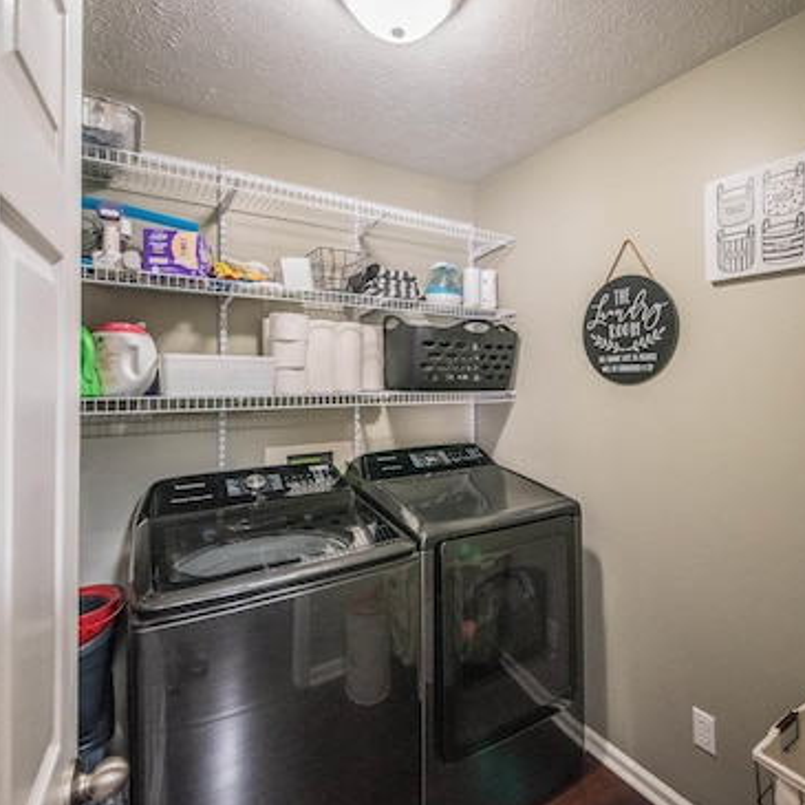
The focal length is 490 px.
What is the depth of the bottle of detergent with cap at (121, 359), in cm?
137.6
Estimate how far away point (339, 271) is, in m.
1.881
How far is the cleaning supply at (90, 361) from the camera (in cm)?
133.3
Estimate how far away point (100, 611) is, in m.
1.363
